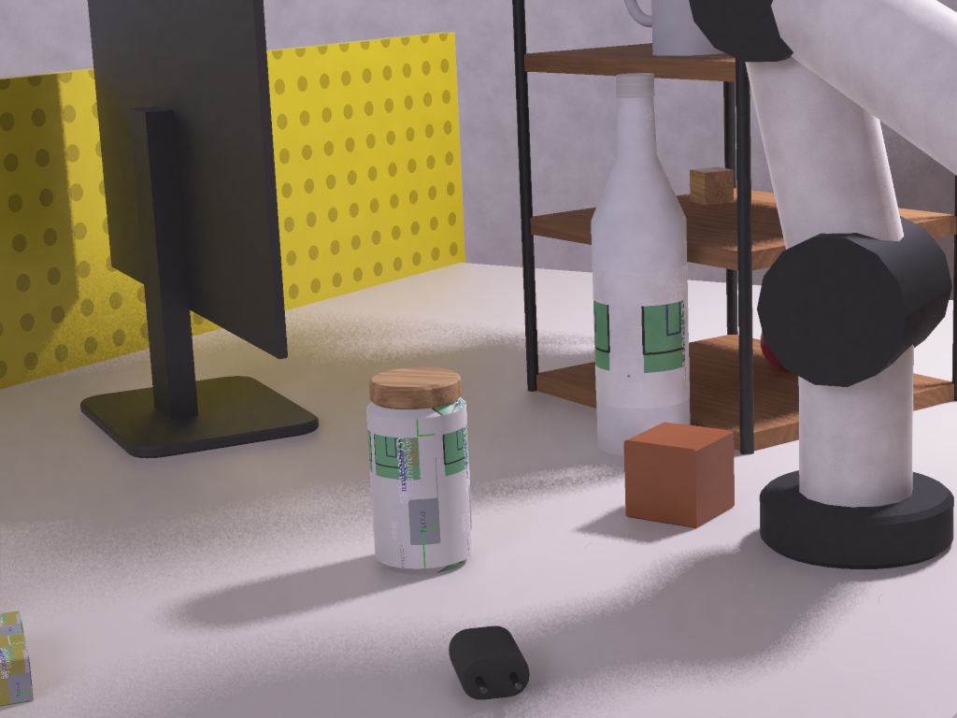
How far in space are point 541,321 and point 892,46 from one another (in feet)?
3.253

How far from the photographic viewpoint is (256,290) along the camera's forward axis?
1.402 metres

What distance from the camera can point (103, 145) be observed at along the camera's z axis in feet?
5.893

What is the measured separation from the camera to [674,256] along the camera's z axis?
1.419 m

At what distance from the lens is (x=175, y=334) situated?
1.578 m

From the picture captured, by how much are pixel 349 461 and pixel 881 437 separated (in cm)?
47.5

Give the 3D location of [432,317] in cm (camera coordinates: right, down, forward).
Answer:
(-5.2, -4.7, 203.9)

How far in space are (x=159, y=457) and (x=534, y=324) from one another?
1.219 ft

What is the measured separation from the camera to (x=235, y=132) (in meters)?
1.398

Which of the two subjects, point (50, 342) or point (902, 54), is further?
point (50, 342)

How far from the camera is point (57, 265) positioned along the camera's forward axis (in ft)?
5.993

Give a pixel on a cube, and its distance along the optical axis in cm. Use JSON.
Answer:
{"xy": [679, 474], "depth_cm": 126.0}

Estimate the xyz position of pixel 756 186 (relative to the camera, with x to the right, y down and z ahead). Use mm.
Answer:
(605, -375, 3926)

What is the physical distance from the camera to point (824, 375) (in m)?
1.154

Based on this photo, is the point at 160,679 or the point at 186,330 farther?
the point at 186,330

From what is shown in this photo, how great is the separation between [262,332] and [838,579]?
498 millimetres

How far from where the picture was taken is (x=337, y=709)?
0.987m

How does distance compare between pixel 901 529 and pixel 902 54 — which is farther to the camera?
pixel 901 529
